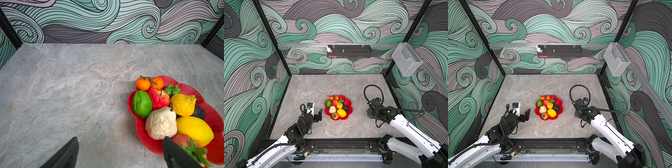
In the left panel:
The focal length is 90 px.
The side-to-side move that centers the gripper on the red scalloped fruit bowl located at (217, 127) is 26 cm right.
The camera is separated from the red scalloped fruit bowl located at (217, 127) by 25 cm.
